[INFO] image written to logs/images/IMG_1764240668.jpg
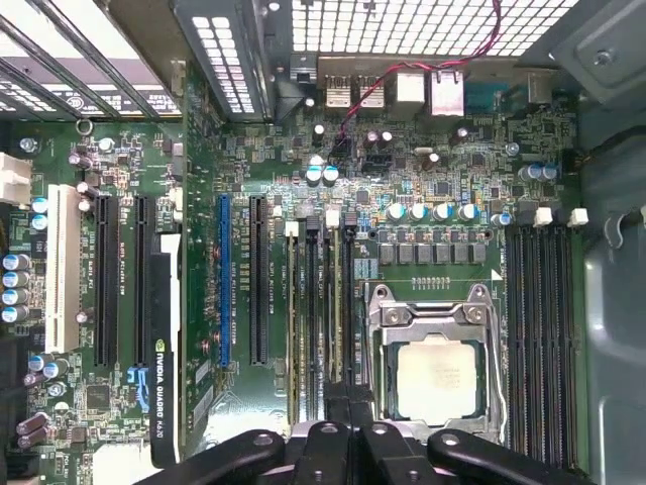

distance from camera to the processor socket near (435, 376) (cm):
21.6
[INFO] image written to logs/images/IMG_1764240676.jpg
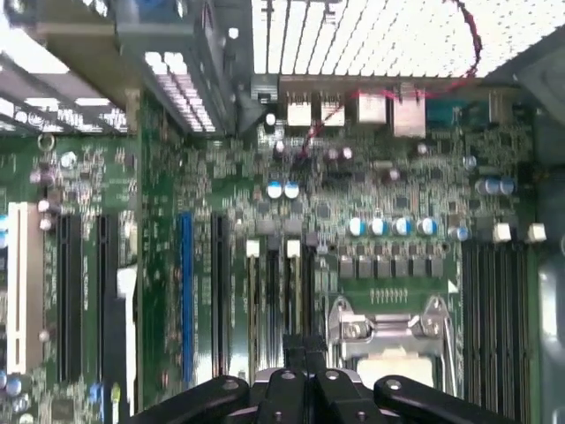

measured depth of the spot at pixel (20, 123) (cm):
17.1
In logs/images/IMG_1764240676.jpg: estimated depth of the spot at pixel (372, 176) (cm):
20.2
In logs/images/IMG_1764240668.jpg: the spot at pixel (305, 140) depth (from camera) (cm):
22.6
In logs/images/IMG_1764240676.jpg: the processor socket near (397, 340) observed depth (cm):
19.5
